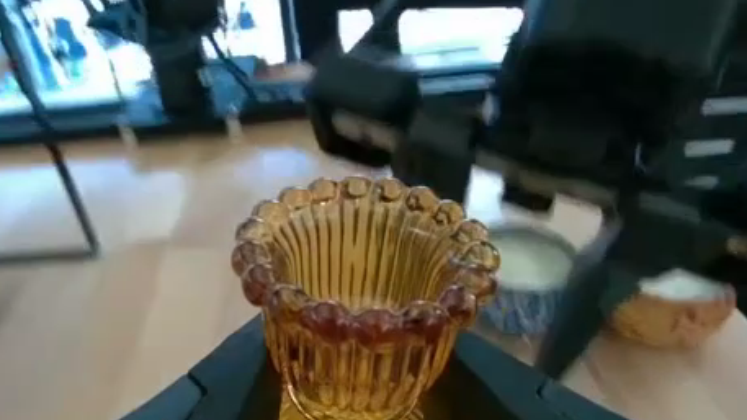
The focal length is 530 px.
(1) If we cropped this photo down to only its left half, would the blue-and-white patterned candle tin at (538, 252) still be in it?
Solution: no
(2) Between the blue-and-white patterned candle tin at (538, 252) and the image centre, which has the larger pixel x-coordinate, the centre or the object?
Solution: the object
